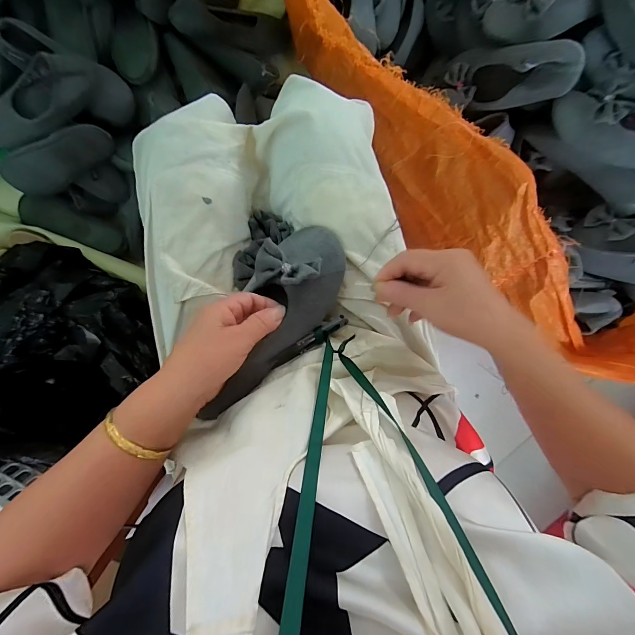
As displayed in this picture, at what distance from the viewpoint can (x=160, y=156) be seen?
14.57 inches

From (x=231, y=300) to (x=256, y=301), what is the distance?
31mm

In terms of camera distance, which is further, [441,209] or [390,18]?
[390,18]

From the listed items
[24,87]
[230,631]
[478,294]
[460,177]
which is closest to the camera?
[230,631]

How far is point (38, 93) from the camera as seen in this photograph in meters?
0.633

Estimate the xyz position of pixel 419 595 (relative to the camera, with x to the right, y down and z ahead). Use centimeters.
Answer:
(4.8, 13.0, 15.7)

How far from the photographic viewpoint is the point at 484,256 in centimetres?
55.1

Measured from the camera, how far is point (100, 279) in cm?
60.9

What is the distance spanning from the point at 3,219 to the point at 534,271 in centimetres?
117.5

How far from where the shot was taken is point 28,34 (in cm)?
58.9

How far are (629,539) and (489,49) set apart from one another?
0.694 m

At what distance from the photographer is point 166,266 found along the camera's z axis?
0.374 m

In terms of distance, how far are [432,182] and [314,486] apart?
0.534 meters

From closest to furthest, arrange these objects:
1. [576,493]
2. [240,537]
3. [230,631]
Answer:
1. [230,631]
2. [240,537]
3. [576,493]

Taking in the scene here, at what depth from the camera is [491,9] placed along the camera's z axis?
0.546 metres

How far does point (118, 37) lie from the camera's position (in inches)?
26.27

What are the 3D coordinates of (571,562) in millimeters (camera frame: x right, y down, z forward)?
(137, 132, 180)

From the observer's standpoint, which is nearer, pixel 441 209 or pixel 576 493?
pixel 576 493

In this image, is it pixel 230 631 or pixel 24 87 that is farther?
pixel 24 87

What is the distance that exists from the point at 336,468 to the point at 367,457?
0.070 feet

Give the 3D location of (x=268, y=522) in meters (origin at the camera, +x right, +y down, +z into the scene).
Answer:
(-0.027, 0.112, 0.182)

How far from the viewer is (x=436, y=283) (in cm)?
29.5

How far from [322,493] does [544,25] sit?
0.724 m
